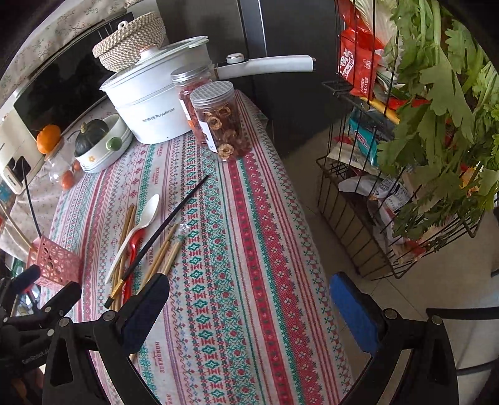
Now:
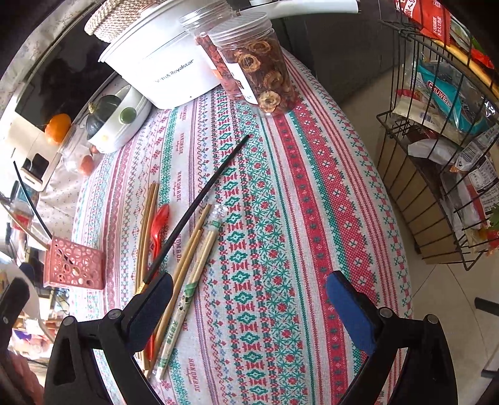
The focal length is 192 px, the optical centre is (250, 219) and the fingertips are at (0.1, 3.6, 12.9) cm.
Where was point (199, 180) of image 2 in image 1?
[169, 206]
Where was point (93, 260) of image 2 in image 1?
[72, 264]
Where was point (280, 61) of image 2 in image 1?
[236, 122]
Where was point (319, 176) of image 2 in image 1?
[254, 206]
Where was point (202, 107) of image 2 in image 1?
[175, 148]
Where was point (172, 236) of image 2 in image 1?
[146, 246]
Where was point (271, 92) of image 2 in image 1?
[227, 145]
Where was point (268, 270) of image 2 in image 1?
[216, 269]
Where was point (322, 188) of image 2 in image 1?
[255, 214]
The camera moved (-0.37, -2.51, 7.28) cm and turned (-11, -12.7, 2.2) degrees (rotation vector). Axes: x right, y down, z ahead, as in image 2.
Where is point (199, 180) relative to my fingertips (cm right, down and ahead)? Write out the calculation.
In image 1: (169, 206)
Lens distortion: too large to triangulate
Depth ≈ 20.6 cm
Right of the camera ≈ -5.7 cm
Down from the camera ≈ -4.2 cm
From the fingertips = (right, down, depth) - fingertips = (-5.7, -4.2, 20.6) - (0.1, 3.6, 12.9) = (-5.8, -7.8, 7.7) cm
If I closed now, would that point be between the fingertips? no
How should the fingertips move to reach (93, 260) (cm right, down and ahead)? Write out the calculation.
In image 1: (72, 264)
Lens distortion: too large to triangulate
Depth ≈ 22.2 cm
Right of the camera ≈ -24.9 cm
Down from the camera ≈ 6.6 cm
From the fingertips = (right, down, depth) - fingertips = (-24.9, 6.6, 22.2) - (0.1, 3.6, 12.9) = (-25.0, 3.0, 9.3) cm
If I closed now, would that point be between the fingertips? no
